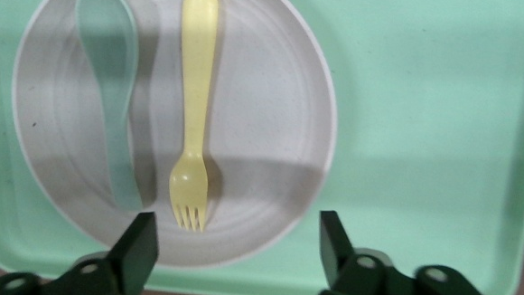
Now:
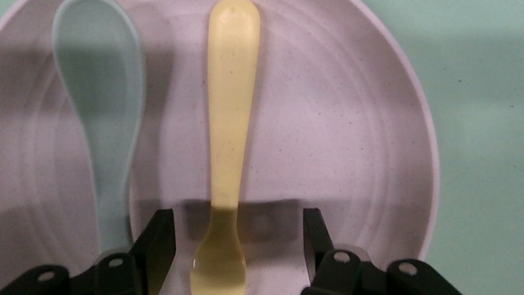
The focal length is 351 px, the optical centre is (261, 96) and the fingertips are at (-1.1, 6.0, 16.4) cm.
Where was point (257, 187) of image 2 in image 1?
[218, 125]
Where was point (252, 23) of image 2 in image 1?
[212, 6]
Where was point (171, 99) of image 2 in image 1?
[157, 61]
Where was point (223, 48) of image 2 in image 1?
[192, 24]
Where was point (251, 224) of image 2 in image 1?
[213, 151]
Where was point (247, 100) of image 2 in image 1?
[208, 63]
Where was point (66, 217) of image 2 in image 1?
[86, 142]
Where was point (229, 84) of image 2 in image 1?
[196, 50]
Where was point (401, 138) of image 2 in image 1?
[317, 93]
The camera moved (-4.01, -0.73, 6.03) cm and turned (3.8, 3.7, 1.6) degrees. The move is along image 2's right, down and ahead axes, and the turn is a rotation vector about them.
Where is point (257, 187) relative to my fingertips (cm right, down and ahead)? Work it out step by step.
Match in image 1: (218, 125)
Lens distortion: small
Corrected for the turn = (218, 125) rotated by (-3.8, -3.7, -1.6) degrees = (196, 151)
Disparity in x = 196 - 257 = -61 px
Pixels from centre = 196 - 261 = -65 px
Depth = (focal length · move right - pixels from centre · move ahead) / disparity = (351 · (-4.01) - (-65) · 6.03) / (-61) = (-1407.51 - (-391.95)) / (-61) = -1015.56 / (-61) = 16.6 cm
Right of the camera = (x - centre x) · depth / focal length = (257 - 261) · 16.6 / 351 = -0.2 cm
Down from the camera = (y - centre y) · depth / focal length = (187 - 96) · 16.6 / 351 = 4.3 cm
From the fingertips = (right, down, depth) - fingertips = (-0.2, 4.3, 16.6) - (-1.1, 6.0, 16.4) = (0.9, -1.7, 0.2) cm
If I closed now, would that point be between the fingertips? maybe
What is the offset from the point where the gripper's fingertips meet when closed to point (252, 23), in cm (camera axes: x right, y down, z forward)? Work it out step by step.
Match in image 1: (212, 6)
Lens distortion: small
Corrected for the turn = (212, 6) rotated by (-3.8, -3.7, -1.6) degrees = (187, 31)
Disparity in x = 187 - 252 = -65 px
Pixels from centre = 187 - 261 = -74 px
Depth = (focal length · move right - pixels from centre · move ahead) / disparity = (351 · (-4.01) - (-74) · 6.03) / (-65) = (-1407.51 - (-446.22)) / (-65) = -961.29 / (-65) = 14.8 cm
Right of the camera = (x - centre x) · depth / focal length = (252 - 261) · 14.8 / 351 = -0.4 cm
Down from the camera = (y - centre y) · depth / focal length = (23 - 96) · 14.8 / 351 = -3.1 cm
From the fingertips = (right, down, depth) - fingertips = (-0.4, -3.1, 14.8) - (-1.1, 6.0, 16.4) = (0.7, -9.1, -1.6) cm
If I closed now, would that point be between the fingertips? no
